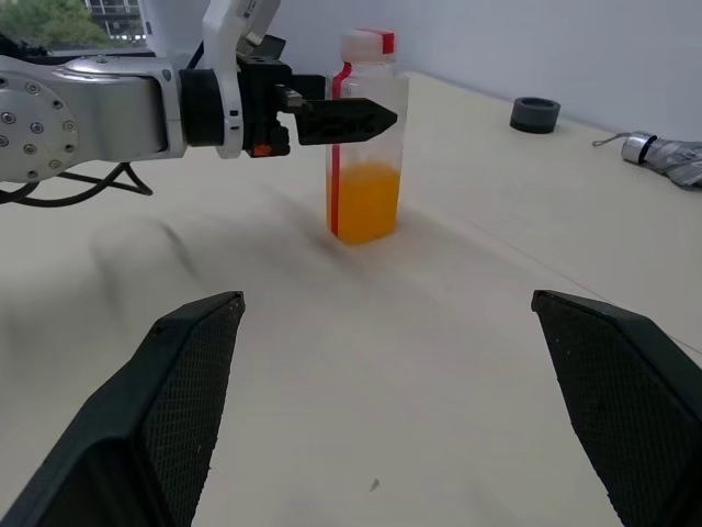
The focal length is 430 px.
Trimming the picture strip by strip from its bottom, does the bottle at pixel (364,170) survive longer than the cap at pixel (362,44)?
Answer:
no
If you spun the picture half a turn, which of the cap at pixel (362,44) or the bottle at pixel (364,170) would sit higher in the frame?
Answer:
the bottle
